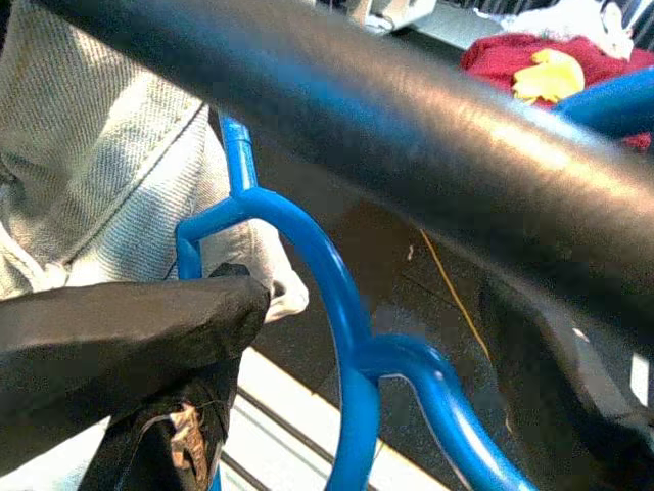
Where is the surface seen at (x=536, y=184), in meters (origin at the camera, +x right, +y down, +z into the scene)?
(0.026, -0.007, 0.050)

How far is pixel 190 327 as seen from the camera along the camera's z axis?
0.220 ft

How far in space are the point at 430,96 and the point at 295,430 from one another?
0.887 m

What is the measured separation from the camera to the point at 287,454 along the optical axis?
0.818 meters

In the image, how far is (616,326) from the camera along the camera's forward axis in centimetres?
5.6

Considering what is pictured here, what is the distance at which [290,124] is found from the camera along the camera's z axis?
0.199 feet

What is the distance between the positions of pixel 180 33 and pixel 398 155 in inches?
1.49

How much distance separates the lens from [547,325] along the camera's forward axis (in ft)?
0.230

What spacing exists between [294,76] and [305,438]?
88.4 centimetres

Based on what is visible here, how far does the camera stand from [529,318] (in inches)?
2.91

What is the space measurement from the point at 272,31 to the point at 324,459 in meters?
0.887

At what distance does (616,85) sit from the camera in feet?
0.242

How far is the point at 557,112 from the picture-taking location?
0.252ft

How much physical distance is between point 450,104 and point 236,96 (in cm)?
3.2

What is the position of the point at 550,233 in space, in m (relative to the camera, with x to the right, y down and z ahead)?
(0.028, -0.001, 0.051)

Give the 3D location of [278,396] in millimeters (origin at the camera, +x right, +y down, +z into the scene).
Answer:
(-104, 326, 867)

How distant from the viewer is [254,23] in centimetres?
5.6
